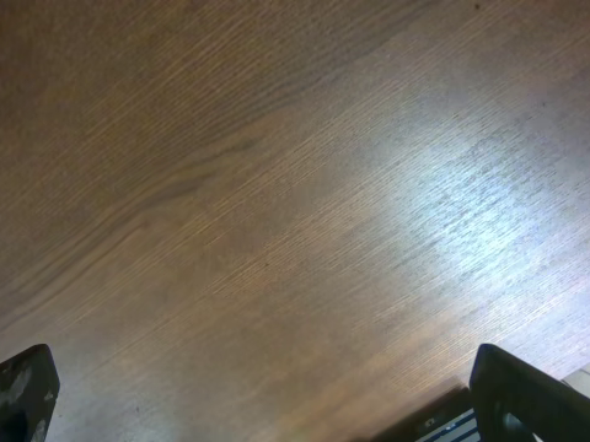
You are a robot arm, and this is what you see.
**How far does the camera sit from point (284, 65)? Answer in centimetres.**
25.8 centimetres

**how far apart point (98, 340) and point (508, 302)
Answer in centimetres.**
35.3 centimetres

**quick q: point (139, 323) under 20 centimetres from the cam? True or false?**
false

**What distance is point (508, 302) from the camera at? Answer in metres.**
0.365 metres

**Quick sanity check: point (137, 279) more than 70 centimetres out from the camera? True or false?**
false

